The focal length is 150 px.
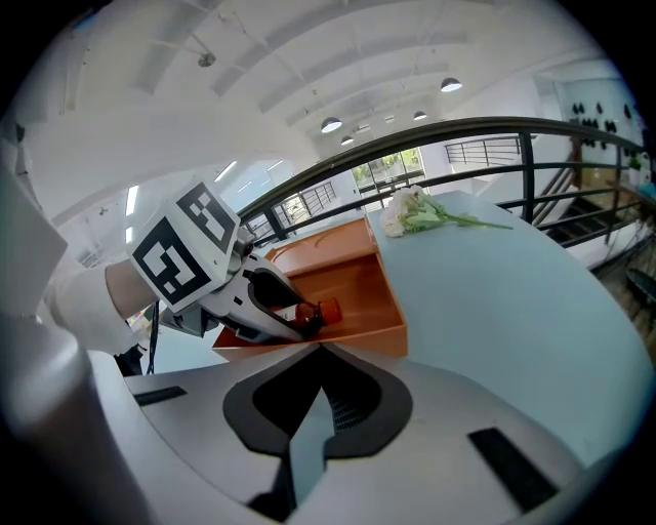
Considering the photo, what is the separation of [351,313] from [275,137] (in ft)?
16.098

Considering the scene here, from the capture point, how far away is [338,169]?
60.5cm

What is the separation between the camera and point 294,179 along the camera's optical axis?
0.669 metres

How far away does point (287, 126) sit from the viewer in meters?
3.425

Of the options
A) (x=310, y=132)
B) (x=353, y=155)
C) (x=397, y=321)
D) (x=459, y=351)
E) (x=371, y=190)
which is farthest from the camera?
(x=371, y=190)

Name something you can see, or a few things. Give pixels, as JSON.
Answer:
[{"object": "dark railing", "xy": [492, 129]}]

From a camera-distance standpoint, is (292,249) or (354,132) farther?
(354,132)

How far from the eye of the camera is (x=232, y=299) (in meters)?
0.125

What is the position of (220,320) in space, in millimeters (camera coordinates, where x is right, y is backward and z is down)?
(-102, -129, 53)

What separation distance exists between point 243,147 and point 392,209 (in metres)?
3.965

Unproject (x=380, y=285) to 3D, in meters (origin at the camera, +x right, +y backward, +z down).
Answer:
(0.083, -0.226, 0.030)

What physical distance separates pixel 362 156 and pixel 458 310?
63.5 cm

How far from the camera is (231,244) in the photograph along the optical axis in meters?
0.117

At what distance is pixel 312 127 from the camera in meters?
3.690

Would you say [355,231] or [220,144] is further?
[220,144]

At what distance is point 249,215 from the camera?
83.7cm

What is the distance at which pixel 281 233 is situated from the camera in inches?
35.11

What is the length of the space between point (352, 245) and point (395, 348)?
0.502ft
